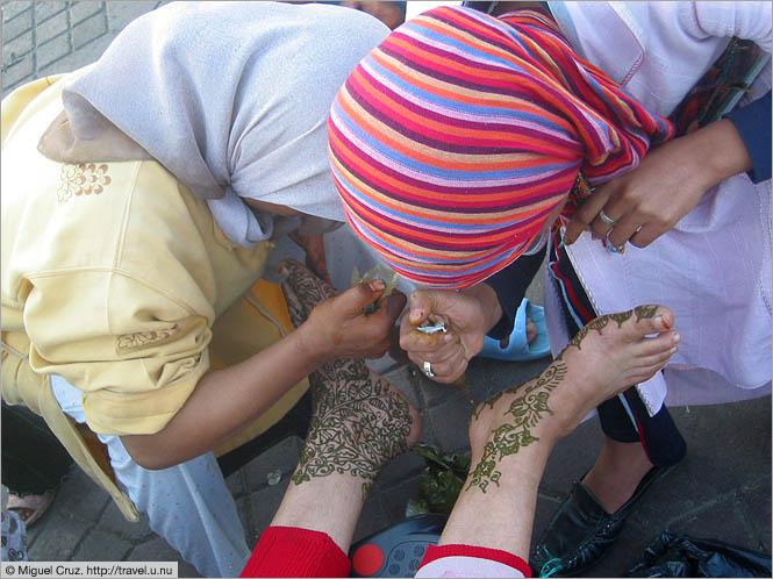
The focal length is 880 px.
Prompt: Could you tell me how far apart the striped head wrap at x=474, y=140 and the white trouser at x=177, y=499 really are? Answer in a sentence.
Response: distance from the striped head wrap at x=474, y=140 to the white trouser at x=177, y=499 is roughly 65.1 centimeters

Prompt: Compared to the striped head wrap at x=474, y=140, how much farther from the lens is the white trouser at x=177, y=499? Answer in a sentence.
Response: The additional distance from the camera to the white trouser at x=177, y=499, beyond the striped head wrap at x=474, y=140, is 37.9 centimeters.

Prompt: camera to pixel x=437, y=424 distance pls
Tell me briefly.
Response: The picture puts pixel x=437, y=424 at a depth of 141.1 centimeters.

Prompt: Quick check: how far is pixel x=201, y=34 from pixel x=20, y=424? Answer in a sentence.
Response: Measured point to point, pixel x=201, y=34 and pixel x=20, y=424 are 70.7 centimeters apart.

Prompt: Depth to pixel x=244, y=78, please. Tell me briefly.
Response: The camera sees pixel x=244, y=78 at a depth of 91.2 centimeters.

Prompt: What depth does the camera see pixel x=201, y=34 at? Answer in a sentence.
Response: From the viewpoint of this photo, pixel x=201, y=34 is 89.9 centimeters away.

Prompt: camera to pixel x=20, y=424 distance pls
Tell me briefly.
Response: The distance between the lens and pixel x=20, y=424 is 130.2 centimeters.

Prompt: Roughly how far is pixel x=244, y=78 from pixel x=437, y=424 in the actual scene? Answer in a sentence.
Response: The direct distance between pixel x=244, y=78 and pixel x=437, y=424 works out to 70.2 centimeters.

